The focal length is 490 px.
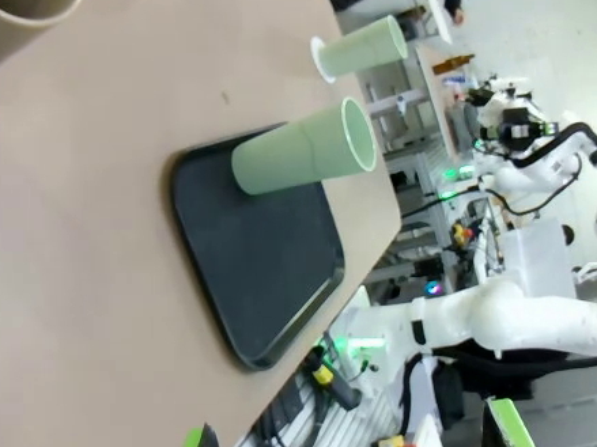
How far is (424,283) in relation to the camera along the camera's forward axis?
2.810 metres

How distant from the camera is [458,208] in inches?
97.35

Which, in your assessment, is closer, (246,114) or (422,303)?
(246,114)

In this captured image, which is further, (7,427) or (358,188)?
(358,188)

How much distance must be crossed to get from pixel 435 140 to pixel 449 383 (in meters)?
1.322

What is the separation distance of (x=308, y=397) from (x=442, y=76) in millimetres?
1927

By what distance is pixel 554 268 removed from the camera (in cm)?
227.4

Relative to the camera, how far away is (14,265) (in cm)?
32.4

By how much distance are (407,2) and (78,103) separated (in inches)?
157.37

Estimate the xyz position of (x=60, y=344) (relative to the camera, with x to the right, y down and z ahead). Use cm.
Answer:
(-18.3, 9.1, 34.3)

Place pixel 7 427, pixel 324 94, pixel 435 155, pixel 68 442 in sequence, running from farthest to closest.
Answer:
pixel 435 155
pixel 324 94
pixel 68 442
pixel 7 427

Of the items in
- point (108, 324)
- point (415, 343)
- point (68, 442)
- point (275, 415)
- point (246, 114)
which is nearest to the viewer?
point (68, 442)

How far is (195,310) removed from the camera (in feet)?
1.599

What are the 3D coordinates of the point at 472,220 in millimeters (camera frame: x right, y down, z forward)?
(974, -19, 2667)

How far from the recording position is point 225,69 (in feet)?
2.092

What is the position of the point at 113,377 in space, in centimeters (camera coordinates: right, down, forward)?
(-15.5, 12.6, 37.9)

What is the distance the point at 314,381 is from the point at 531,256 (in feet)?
6.156

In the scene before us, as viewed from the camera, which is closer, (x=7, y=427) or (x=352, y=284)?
(x=7, y=427)

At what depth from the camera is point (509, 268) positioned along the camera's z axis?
96.01 inches

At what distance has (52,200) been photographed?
367 millimetres

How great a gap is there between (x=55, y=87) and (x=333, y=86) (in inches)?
26.56

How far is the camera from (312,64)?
901 mm

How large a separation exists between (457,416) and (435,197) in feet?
3.884
